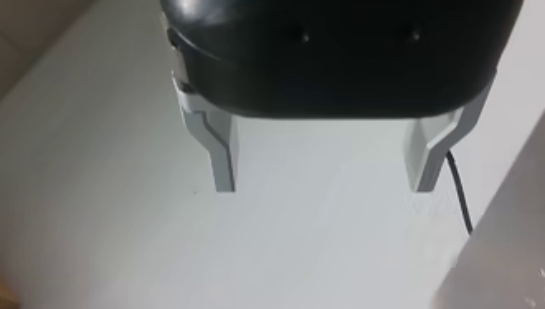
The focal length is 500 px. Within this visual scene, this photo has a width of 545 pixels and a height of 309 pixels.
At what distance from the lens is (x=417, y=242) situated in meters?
1.052

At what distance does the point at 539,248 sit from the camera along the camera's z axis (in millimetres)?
304

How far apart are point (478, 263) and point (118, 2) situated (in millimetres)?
2177

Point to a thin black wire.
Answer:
[461,197]

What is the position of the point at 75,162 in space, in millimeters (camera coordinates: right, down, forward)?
(-651, 28, 1679)

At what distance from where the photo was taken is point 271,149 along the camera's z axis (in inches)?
53.72

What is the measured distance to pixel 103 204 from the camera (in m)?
1.507

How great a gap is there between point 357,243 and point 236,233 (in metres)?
0.314

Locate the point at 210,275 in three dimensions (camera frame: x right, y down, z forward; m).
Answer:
(-0.150, 0.292, 1.215)

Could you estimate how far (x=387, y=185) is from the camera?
3.801 ft

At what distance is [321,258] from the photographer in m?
1.121

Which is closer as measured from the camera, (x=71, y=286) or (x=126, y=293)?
(x=126, y=293)

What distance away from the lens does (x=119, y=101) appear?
5.847 feet

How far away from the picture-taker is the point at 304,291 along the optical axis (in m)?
1.094

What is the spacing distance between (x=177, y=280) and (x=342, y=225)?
43.5cm

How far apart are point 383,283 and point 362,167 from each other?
0.975 feet

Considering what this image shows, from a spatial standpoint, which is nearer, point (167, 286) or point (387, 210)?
point (387, 210)

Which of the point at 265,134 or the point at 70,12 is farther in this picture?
the point at 70,12
